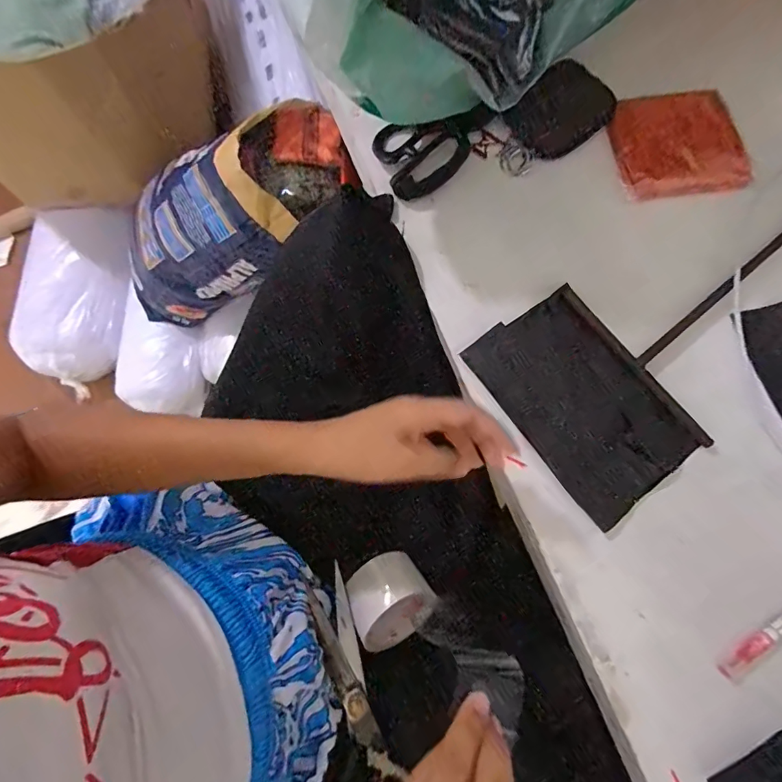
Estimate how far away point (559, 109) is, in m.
0.443
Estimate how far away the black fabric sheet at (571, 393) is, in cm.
39.8
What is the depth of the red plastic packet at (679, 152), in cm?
45.8
